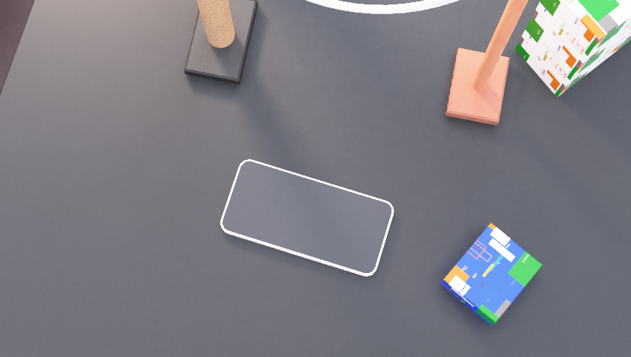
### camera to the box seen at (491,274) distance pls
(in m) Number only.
1.011

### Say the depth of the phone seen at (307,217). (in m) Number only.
1.045

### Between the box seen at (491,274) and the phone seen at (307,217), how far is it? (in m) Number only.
0.183

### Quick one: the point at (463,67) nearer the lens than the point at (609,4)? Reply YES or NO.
NO.

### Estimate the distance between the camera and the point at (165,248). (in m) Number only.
1.047

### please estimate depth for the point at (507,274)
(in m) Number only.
1.012

